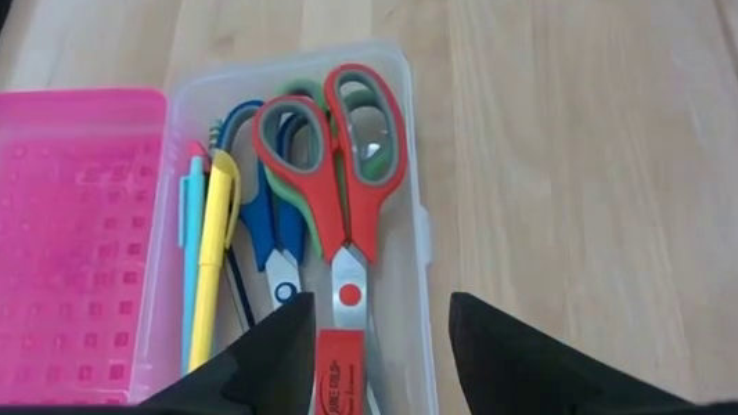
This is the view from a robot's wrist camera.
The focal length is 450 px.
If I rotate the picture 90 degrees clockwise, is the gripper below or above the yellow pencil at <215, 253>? below
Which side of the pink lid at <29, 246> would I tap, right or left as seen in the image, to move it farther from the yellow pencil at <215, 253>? right
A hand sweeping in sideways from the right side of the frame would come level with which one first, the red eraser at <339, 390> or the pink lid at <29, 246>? the red eraser
